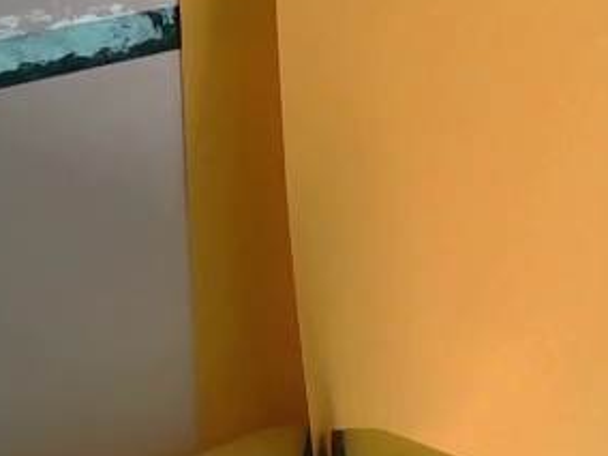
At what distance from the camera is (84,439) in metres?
0.082

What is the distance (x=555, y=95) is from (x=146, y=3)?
2.35 inches

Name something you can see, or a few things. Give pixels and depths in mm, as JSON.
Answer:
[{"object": "sheet", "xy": [491, 67], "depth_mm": 103}]

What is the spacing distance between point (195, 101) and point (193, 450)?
0.036 m

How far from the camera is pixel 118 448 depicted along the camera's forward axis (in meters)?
0.084

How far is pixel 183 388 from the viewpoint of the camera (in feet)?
0.285

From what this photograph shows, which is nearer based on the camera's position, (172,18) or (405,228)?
(172,18)

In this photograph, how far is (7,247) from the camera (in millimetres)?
73

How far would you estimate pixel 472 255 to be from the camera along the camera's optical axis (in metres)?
0.108

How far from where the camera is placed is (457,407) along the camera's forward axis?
11.2 centimetres

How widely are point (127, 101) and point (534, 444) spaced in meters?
0.080

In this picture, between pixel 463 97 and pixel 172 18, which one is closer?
pixel 172 18

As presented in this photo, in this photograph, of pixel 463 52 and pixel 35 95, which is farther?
pixel 463 52

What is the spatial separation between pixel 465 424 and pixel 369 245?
1.25 inches

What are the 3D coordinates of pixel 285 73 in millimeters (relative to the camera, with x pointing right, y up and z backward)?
(-2, 16, -86)

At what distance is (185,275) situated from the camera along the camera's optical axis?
84mm

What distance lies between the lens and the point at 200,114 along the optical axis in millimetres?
81

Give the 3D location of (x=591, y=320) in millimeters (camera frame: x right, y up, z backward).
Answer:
(43, -13, -126)
